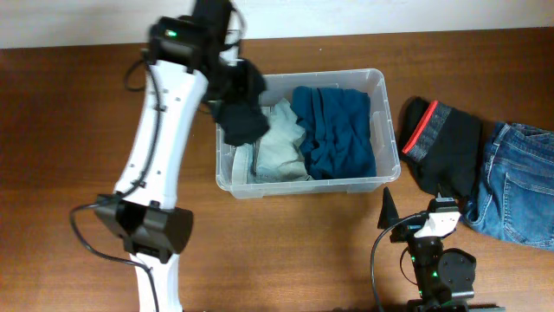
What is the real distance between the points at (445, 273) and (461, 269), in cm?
2.7
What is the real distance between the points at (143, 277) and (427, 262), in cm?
46.5
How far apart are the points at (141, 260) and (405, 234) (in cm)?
44.8
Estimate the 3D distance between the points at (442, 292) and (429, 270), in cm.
3.6
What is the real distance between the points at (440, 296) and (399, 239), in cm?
13.2
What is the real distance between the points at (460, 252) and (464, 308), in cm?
11.2
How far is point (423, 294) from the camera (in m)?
0.669
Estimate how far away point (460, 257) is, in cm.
60.8
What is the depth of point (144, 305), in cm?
62.4
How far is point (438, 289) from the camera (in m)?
0.631
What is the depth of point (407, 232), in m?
0.701
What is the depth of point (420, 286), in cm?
68.0
